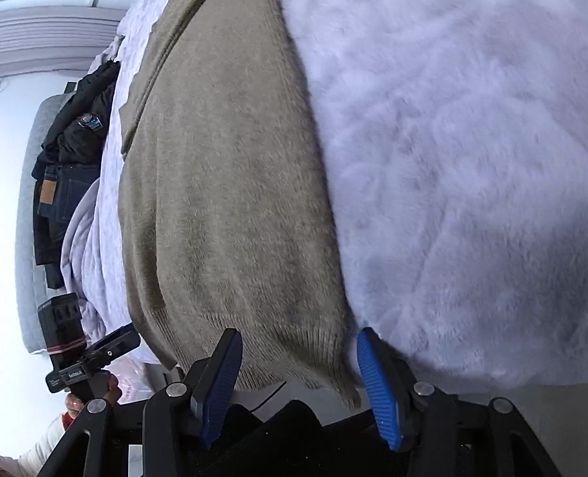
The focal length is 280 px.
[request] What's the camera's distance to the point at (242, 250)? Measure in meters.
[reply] The camera is 0.13 metres from the point at (242, 250).
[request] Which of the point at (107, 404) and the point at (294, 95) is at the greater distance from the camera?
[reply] Looks like the point at (294, 95).
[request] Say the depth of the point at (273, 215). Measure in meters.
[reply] About 0.12 metres.
